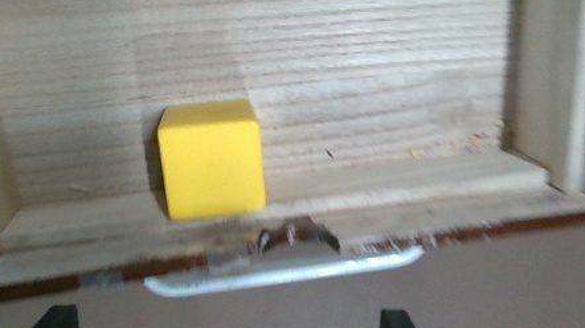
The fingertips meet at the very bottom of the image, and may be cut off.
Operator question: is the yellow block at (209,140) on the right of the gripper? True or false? false
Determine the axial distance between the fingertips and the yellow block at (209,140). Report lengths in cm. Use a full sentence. Depth-wise, along the approach, the yellow block at (209,140) lies in front of the fingers by 9.3cm.
